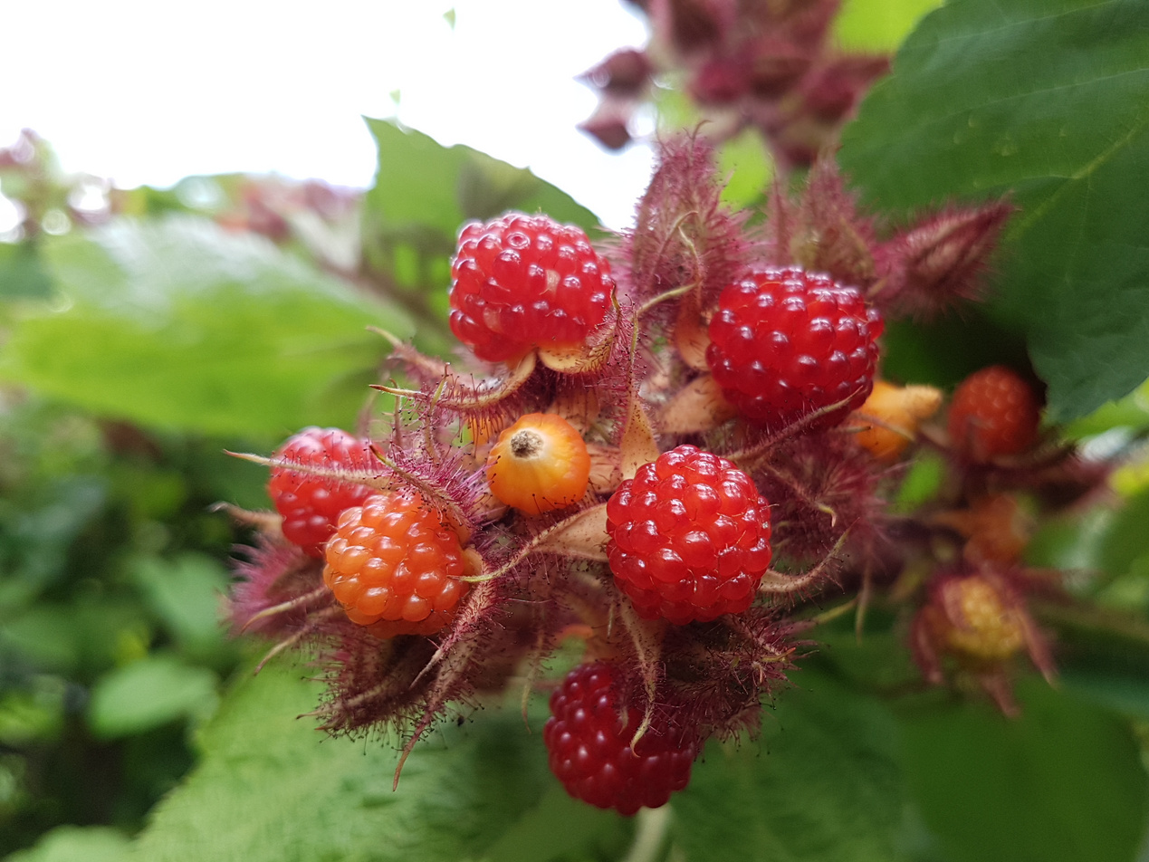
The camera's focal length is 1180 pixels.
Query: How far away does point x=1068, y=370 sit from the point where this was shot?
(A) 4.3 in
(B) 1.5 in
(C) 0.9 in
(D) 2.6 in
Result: (A) 4.3 in
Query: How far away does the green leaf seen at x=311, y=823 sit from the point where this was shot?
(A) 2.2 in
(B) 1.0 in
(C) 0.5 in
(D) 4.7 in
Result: (D) 4.7 in
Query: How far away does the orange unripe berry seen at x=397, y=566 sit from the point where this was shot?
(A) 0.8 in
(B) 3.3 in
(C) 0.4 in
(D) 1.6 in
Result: (B) 3.3 in
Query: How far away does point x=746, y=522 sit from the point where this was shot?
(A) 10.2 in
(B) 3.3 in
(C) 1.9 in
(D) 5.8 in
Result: (B) 3.3 in
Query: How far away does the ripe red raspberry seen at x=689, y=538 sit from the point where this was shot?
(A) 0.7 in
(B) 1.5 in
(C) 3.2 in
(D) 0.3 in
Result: (C) 3.2 in
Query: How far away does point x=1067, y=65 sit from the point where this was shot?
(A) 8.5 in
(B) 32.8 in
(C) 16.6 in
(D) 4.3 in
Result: (D) 4.3 in
